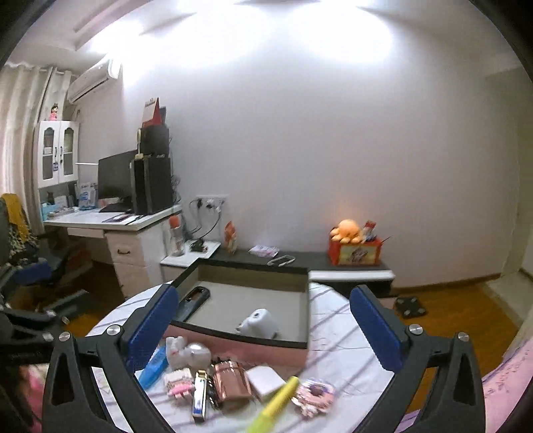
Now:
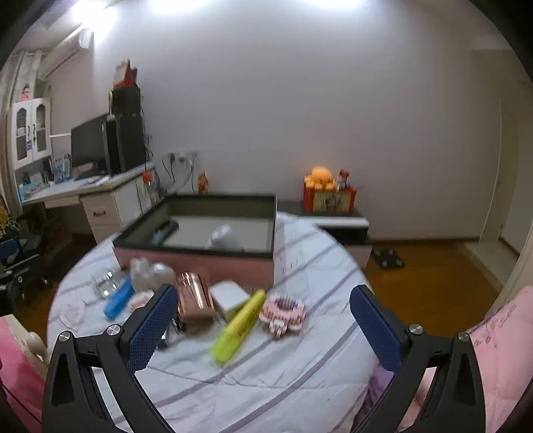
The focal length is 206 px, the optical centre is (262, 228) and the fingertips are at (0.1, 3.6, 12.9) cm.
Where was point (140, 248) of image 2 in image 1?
[175, 325]
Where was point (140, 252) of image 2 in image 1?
[175, 328]
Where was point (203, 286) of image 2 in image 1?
[241, 372]
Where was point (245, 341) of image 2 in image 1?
[278, 420]
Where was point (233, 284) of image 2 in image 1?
[268, 369]
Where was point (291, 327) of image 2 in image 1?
[320, 410]
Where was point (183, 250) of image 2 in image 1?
[219, 333]
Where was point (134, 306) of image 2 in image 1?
[171, 383]
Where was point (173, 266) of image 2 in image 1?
[209, 347]
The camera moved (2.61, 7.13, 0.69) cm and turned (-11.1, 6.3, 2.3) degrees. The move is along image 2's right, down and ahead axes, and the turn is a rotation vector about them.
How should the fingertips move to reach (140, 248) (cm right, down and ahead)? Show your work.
Match in image 1: (175, 325)
Lens distortion: too large to triangulate
Depth by eye ≈ 27.8 cm
Right of the camera ≈ -19.0 cm
Down from the camera ≈ 3.2 cm
From the fingertips = (right, down, depth) - fingertips = (-19.0, 3.2, 27.8) - (0.1, 3.6, 12.9) = (-19.1, -0.4, 14.9) cm
Between the fingers? no
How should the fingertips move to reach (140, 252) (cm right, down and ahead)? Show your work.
Match in image 1: (175, 328)
Lens distortion: too large to triangulate
Depth by eye ≈ 28.0 cm
Right of the camera ≈ -19.1 cm
Down from the camera ≈ 3.8 cm
From the fingertips = (right, down, depth) - fingertips = (-19.1, 3.8, 28.0) - (0.1, 3.6, 12.9) = (-19.2, 0.2, 15.1) cm
Between the fingers? no
